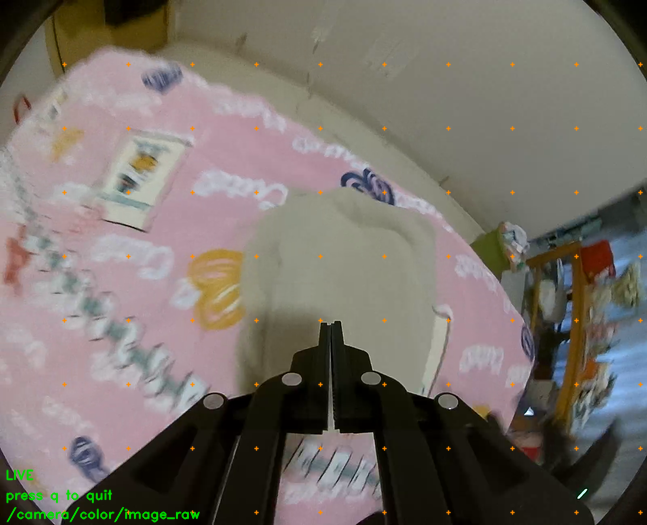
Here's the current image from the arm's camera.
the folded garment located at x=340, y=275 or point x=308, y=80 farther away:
Point x=308, y=80.
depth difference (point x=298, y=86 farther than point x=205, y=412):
107 cm.
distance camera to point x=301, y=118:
107 cm.
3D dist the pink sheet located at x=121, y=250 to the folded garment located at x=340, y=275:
32 cm.
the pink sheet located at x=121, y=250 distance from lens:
27 cm.
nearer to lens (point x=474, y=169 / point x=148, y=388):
Point x=148, y=388.
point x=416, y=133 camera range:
108 cm.
